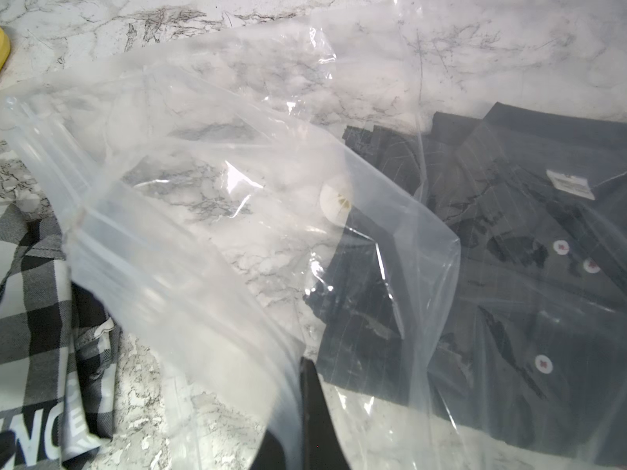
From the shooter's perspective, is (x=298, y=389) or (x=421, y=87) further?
(x=421, y=87)

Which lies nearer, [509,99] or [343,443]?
[343,443]

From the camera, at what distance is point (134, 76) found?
330 millimetres

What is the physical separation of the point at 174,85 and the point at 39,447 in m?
0.354

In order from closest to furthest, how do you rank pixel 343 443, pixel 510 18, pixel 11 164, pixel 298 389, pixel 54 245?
pixel 298 389
pixel 343 443
pixel 54 245
pixel 11 164
pixel 510 18

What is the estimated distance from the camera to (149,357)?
24.0 centimetres

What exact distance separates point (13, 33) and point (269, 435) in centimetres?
61.8

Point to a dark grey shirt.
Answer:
[544, 285]

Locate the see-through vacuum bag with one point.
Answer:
[198,228]

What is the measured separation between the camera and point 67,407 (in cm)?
20.4

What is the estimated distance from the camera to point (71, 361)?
215 millimetres

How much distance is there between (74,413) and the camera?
8.05 inches

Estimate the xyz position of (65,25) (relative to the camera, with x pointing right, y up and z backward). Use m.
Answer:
(-0.367, 0.289, -0.361)

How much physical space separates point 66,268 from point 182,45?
0.969ft

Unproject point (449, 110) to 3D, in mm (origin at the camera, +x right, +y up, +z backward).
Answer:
(154, 133, -305)

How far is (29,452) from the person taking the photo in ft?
0.620

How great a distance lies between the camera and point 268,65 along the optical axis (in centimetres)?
32.9

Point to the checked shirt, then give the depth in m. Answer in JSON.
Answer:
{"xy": [8, 309], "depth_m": 0.225}

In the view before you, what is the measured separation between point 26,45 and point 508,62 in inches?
25.67

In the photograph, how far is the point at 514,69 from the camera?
32.0 cm
